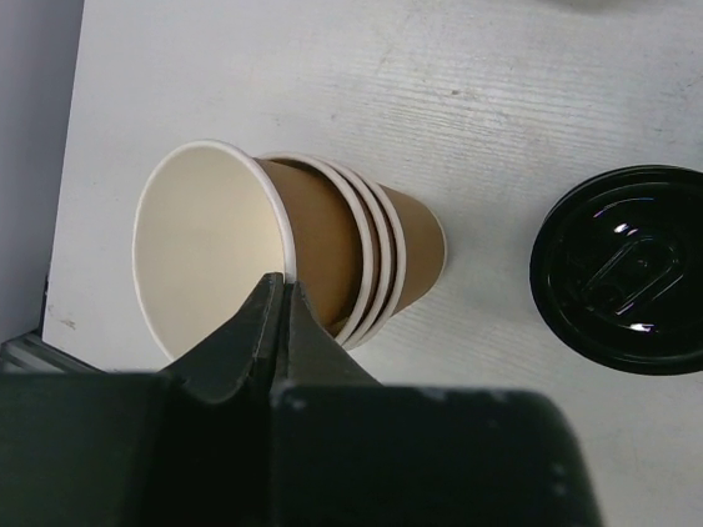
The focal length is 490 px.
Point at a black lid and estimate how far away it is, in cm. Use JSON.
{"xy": [618, 249], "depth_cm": 21.9}
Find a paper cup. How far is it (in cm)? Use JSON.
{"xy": [341, 330], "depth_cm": 17.2}
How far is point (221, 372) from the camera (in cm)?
7.8
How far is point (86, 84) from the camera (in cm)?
39.0
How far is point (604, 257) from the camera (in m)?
0.22
